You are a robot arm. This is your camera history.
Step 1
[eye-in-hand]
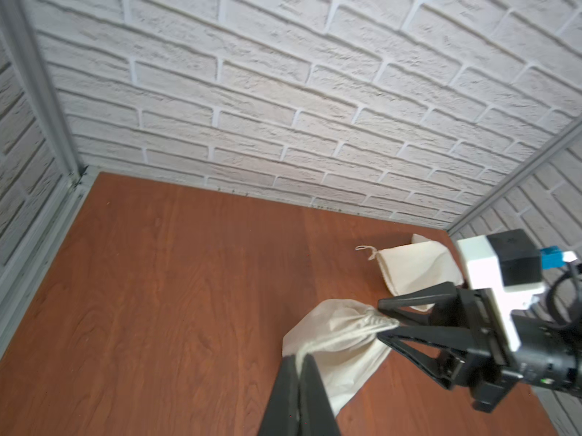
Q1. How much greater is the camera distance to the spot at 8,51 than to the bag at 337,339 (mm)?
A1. By about 125 millimeters.

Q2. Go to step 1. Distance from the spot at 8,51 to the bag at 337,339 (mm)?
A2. About 595 millimeters, straight-line.

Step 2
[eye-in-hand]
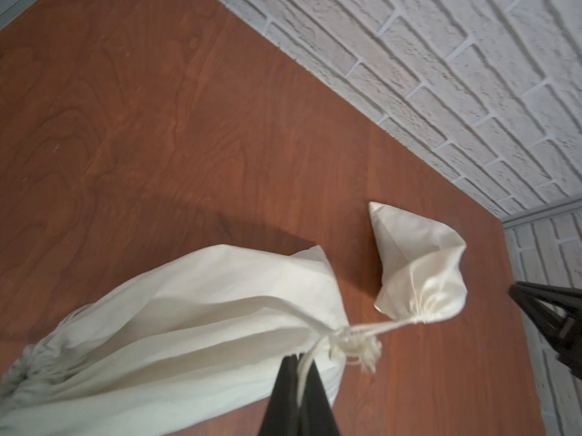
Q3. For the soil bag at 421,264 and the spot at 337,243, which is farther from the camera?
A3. The spot at 337,243 is the farther one.

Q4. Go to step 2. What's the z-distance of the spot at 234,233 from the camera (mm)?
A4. Roughly 320 millimeters from the viewpoint.

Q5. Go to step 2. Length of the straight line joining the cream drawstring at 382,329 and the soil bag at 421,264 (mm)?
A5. That's roughly 117 millimeters.

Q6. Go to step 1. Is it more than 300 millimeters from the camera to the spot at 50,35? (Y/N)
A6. Y

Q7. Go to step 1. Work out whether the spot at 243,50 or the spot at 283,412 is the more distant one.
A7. The spot at 243,50 is farther.

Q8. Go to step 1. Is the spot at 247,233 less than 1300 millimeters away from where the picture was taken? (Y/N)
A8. Y

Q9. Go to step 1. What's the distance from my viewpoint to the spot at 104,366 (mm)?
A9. The spot at 104,366 sits about 382 millimeters away.

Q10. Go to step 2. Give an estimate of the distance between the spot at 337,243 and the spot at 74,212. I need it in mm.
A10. 328 millimeters or so.

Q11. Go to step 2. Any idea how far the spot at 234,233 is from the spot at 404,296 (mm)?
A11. roughly 247 millimeters

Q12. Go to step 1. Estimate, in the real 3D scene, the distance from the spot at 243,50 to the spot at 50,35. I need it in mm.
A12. Somewhere around 311 millimeters.

